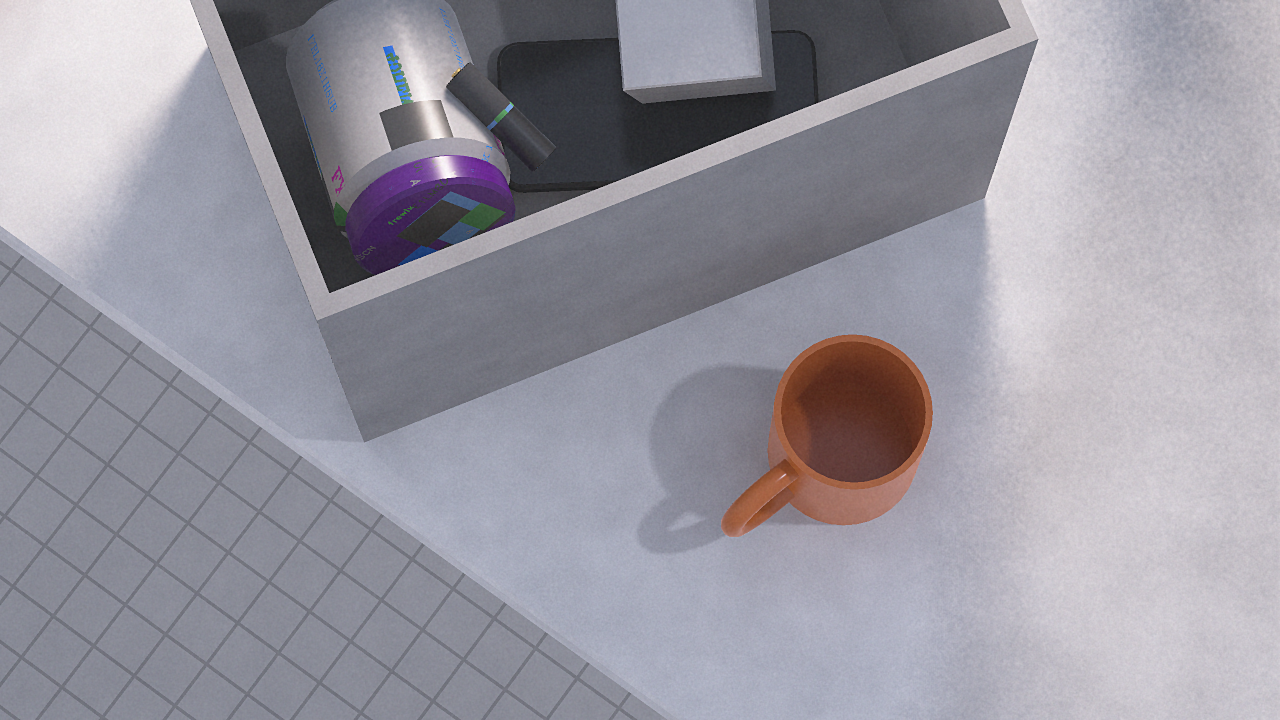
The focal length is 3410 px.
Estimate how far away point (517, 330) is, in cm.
143.3
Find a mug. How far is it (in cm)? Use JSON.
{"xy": [840, 435], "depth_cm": 150.9}
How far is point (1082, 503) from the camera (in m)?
1.506
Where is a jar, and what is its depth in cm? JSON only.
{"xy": [396, 129], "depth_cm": 137.8}
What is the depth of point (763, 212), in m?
1.409
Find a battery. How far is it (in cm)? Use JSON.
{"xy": [500, 116], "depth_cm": 138.8}
